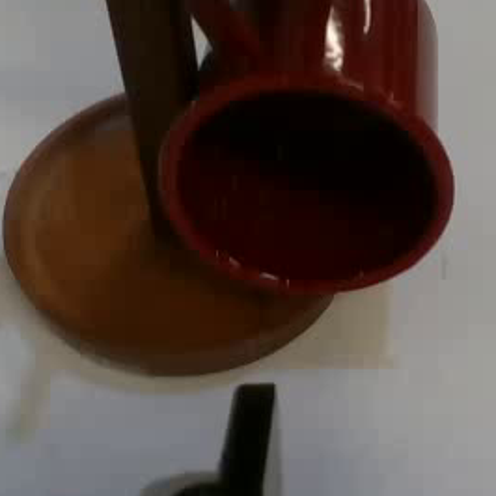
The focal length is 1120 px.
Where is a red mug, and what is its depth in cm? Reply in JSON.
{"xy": [308, 183], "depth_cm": 44.6}
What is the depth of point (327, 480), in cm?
40.6
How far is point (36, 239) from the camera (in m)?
0.457
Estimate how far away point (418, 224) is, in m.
0.395
